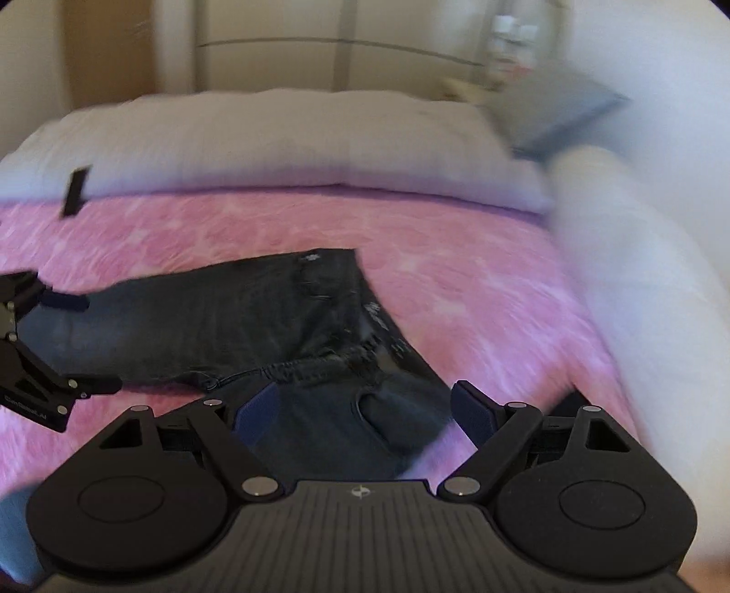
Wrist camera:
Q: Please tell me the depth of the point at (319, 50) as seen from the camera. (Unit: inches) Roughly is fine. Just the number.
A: 59
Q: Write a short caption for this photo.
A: Robot gripper above a dark garment
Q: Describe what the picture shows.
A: A black gripper hovers over a dark garment lying on a pink patterned sheet bordered by white padded cushions, with another black robotic gripper at the left edge.
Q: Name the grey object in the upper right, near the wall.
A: a grey pillow
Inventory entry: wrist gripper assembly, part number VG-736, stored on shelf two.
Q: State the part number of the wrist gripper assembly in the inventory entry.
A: The part number is VG-736.
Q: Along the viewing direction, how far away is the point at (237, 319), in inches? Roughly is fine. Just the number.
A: 20
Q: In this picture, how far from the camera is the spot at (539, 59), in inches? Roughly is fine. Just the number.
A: 41
